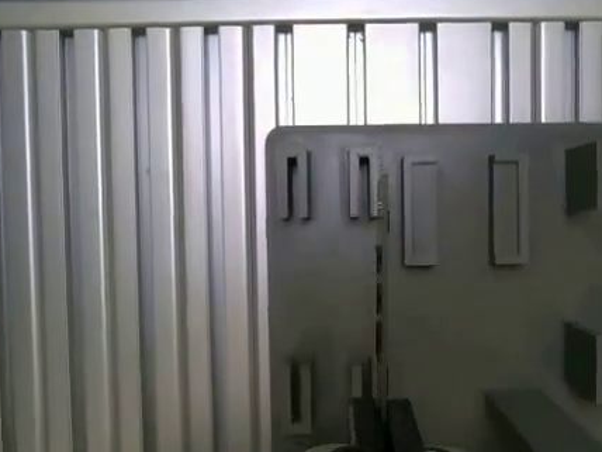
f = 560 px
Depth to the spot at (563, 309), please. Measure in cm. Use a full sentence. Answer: Measured from the camera, the spot at (563, 309) is 28.9 cm away.
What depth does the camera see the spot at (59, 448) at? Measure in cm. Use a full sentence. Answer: From the viewpoint of this photo, the spot at (59, 448) is 31.4 cm away.
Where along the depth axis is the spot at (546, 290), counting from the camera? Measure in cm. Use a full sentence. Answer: The camera is separated from the spot at (546, 290) by 28.9 cm.
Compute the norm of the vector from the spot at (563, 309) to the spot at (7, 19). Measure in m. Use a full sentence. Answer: The vector from the spot at (563, 309) to the spot at (7, 19) has a length of 0.344 m.
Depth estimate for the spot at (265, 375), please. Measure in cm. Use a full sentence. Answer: The spot at (265, 375) is at a depth of 30.7 cm.
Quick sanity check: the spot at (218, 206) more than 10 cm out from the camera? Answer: Yes.
